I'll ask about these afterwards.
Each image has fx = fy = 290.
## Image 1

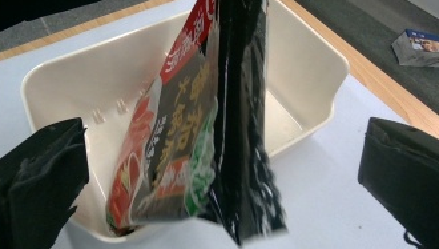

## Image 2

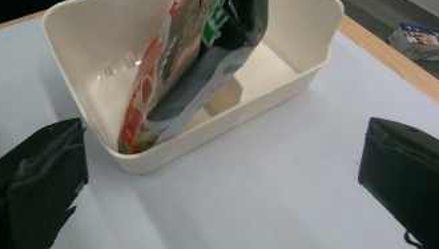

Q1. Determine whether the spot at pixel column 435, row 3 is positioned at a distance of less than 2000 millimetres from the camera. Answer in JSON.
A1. {"answer": true}

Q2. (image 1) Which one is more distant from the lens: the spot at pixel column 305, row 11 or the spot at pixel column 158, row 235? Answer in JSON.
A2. {"answer": "spot at pixel column 305, row 11"}

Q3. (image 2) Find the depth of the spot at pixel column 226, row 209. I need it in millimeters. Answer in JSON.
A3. {"answer_mm": 244}

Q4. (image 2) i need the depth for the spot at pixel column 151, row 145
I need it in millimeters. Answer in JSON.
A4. {"answer_mm": 208}

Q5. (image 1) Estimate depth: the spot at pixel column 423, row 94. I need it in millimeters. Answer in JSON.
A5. {"answer_mm": 1269}

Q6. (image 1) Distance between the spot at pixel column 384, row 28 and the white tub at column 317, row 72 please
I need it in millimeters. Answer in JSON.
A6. {"answer_mm": 1474}

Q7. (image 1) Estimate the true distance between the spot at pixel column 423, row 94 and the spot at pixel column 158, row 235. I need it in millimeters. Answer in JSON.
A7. {"answer_mm": 1384}

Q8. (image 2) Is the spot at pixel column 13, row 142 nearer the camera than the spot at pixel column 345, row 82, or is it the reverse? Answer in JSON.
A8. {"answer": "spot at pixel column 13, row 142"}

